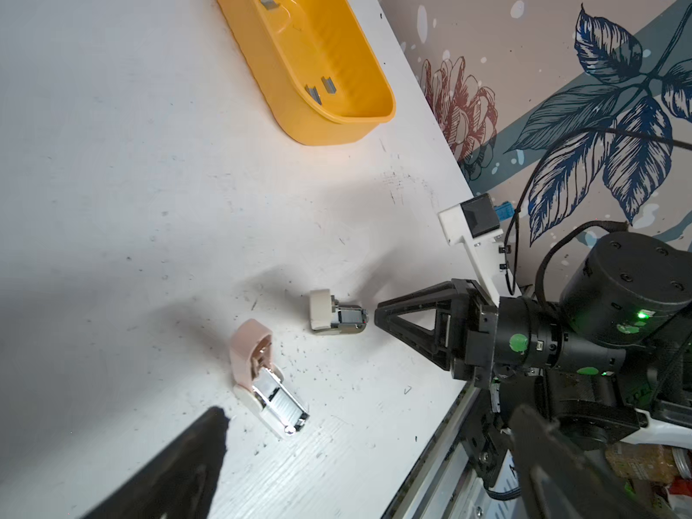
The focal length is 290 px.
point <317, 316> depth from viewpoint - 26.3 centimeters
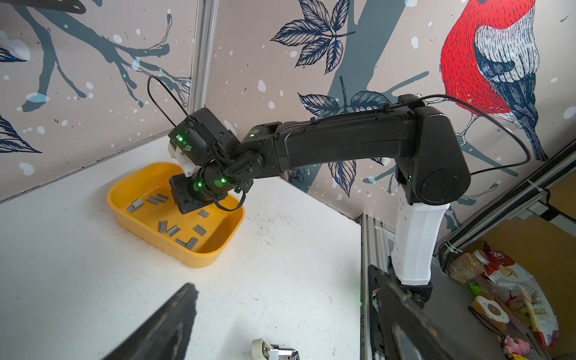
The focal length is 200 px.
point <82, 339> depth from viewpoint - 27.9 centimeters
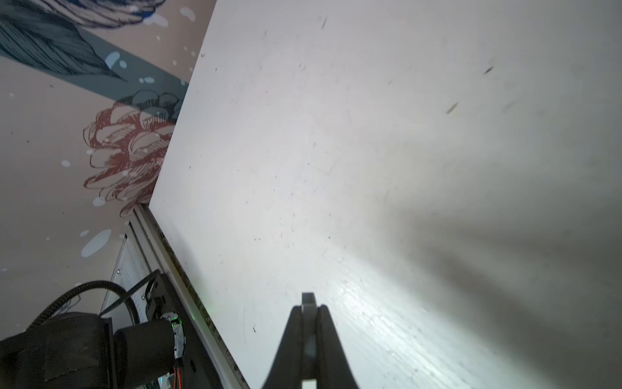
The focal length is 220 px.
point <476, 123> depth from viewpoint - 13.8 centimeters
